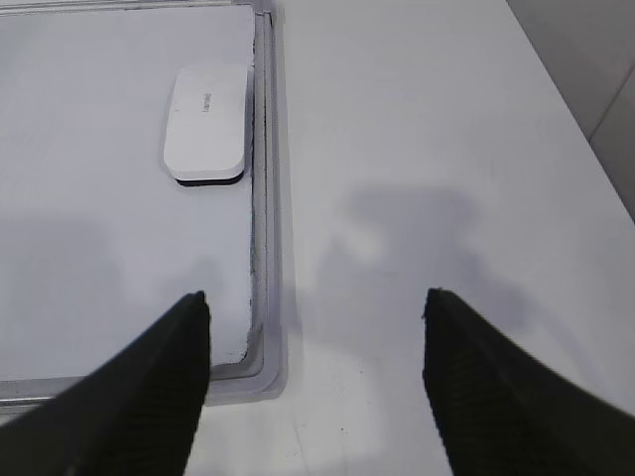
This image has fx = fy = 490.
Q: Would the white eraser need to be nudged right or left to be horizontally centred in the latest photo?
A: Right
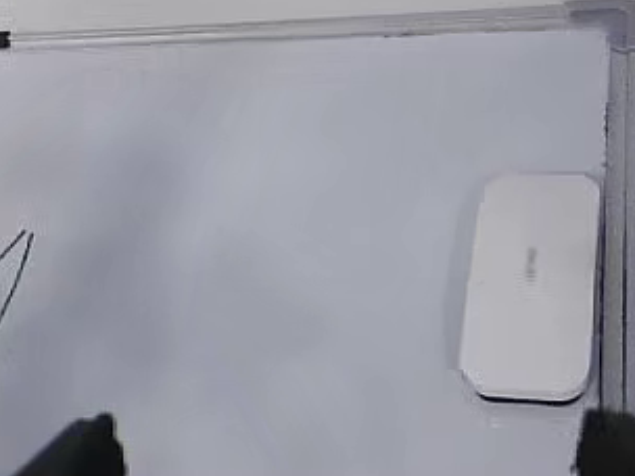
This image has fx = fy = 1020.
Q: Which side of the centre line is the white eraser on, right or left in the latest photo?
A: Right
